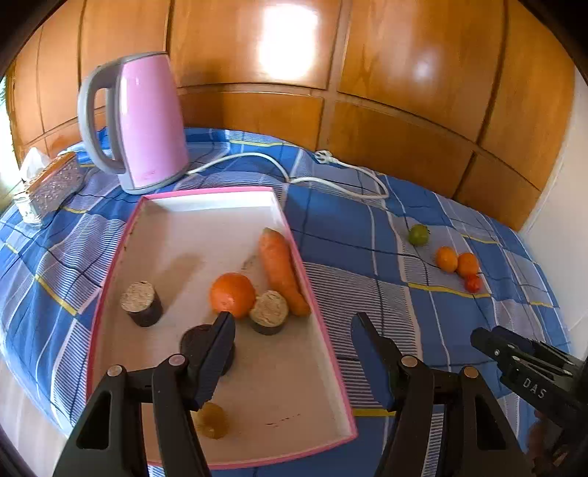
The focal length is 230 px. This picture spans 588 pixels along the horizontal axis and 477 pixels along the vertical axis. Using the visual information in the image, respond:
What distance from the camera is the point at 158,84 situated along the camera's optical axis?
0.22 m

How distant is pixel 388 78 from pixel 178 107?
15.87 inches

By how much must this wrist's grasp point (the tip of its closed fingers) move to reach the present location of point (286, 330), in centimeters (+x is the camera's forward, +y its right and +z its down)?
(5.6, -0.5, 3.0)

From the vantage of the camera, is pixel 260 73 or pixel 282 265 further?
pixel 260 73

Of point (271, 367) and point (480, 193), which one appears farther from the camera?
point (480, 193)

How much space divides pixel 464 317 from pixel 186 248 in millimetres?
351

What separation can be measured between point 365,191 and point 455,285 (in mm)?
221

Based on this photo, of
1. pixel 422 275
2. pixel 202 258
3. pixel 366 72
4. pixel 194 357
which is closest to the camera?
pixel 194 357

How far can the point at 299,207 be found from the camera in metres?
0.32

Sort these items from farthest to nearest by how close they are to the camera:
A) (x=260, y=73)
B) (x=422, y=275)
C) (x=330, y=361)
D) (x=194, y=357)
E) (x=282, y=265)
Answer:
(x=260, y=73) > (x=422, y=275) > (x=282, y=265) > (x=330, y=361) > (x=194, y=357)

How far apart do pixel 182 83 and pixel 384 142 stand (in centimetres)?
48.4

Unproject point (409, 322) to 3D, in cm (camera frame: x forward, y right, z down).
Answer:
(21.0, 12.5, 7.2)

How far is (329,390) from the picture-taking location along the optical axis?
0.14 metres

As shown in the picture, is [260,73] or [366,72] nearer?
[366,72]

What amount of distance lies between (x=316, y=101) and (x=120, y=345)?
50.8 centimetres

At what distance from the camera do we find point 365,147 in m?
0.44

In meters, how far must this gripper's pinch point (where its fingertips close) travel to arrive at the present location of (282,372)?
0.06

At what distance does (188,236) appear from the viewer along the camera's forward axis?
249mm

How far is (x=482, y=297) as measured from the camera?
24.5cm

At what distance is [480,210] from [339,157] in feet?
1.49

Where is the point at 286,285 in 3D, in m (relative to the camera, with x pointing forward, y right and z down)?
(0.197, -0.005, 0.027)

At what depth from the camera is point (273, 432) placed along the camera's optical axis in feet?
0.41

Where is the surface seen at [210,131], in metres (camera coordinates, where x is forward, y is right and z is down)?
(0.424, -0.182, -0.275)

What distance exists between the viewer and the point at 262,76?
1.165ft

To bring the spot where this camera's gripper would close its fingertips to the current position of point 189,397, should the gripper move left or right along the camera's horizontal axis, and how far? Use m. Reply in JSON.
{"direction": "left", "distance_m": 0.033}

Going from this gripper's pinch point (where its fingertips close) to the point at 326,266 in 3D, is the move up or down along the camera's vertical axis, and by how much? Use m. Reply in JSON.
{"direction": "up", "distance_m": 0.022}

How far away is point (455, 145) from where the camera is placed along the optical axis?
386 millimetres
